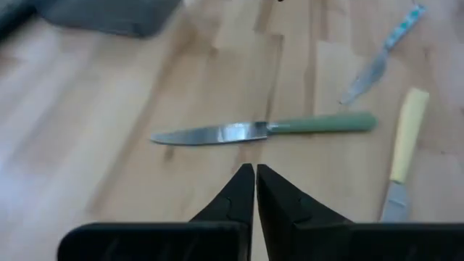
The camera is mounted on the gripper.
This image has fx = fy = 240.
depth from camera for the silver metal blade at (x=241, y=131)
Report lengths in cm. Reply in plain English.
The image puts the silver metal blade at (x=241, y=131) at a depth of 22.9 cm.
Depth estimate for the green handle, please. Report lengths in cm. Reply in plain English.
Along the camera's viewing axis, the green handle is 23.0 cm out.
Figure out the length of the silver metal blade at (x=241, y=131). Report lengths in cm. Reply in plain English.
The longest measurement of the silver metal blade at (x=241, y=131) is around 10.9 cm.
